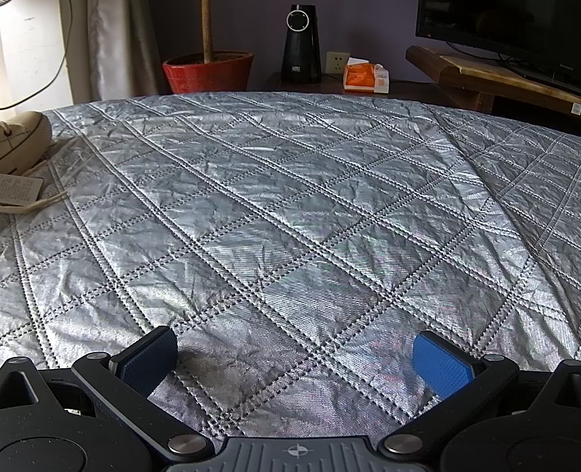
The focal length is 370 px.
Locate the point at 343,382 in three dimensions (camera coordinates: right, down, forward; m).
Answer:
(0.022, 0.060, 0.142)

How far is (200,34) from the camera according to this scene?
44.50 inches

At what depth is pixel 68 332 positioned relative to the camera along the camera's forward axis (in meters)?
0.157

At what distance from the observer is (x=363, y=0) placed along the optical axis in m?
1.095

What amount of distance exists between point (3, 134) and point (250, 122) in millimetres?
273

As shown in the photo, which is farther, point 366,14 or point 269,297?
point 366,14

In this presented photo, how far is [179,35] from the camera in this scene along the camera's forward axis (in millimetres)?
1125

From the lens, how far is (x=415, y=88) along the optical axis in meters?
1.095

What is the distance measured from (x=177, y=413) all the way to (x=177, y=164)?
0.225m

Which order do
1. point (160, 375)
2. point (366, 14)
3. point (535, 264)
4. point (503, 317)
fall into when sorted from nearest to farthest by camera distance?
point (160, 375) → point (503, 317) → point (535, 264) → point (366, 14)

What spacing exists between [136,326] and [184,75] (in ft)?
2.896

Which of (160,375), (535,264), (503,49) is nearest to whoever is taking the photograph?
(160,375)

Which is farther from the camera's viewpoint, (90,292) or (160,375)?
(90,292)

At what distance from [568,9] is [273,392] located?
1336mm

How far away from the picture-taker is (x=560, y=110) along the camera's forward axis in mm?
820

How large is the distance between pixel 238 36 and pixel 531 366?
1345 millimetres

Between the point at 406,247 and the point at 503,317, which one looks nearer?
the point at 503,317

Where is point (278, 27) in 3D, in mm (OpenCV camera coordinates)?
(-46, -751, 1168)

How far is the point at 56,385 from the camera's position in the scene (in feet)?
0.263

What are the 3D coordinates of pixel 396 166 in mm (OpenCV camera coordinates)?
(90, -60, 303)

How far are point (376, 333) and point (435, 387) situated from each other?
0.043 metres

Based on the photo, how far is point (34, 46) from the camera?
2.562 feet

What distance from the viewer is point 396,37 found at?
3.812 ft
